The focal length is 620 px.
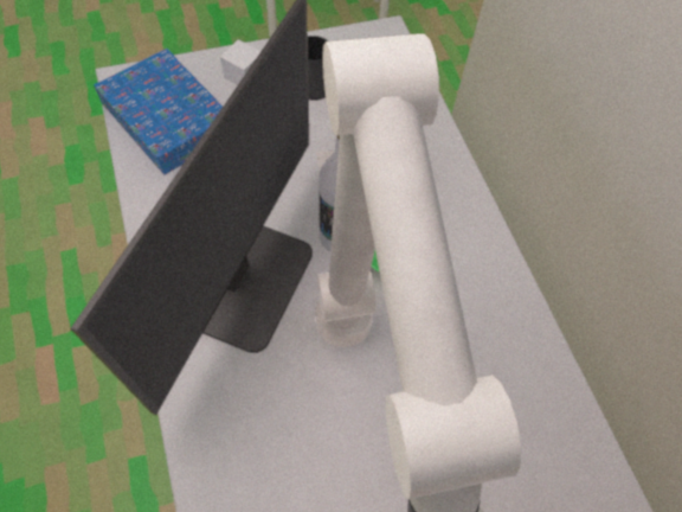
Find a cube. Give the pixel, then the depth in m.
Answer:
(237, 61), 1.220 m

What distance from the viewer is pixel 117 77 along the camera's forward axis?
119.3 centimetres

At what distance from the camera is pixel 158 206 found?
659 mm

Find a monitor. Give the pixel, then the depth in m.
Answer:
[213,234], 0.826 m

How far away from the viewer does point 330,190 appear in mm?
927

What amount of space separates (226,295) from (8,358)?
1033 millimetres

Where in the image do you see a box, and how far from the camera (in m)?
[160, 108], 1.161 m

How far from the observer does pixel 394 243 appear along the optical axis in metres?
0.44

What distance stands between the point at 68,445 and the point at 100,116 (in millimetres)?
1097

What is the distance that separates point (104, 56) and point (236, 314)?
1.66m

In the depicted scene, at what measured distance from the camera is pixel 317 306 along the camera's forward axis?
1006 millimetres

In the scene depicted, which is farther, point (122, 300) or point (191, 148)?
point (191, 148)

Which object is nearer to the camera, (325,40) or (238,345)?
(238,345)

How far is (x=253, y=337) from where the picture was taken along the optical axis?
100.3 cm

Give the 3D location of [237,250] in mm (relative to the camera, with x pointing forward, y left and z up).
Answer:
(943, 156, 8)

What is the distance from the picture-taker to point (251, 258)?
1070 mm

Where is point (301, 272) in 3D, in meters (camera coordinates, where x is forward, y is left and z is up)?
(1.061, 0.068, -0.027)

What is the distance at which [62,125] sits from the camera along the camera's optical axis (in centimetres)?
213.1

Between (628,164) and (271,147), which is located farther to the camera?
(628,164)

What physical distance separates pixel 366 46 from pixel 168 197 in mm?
304
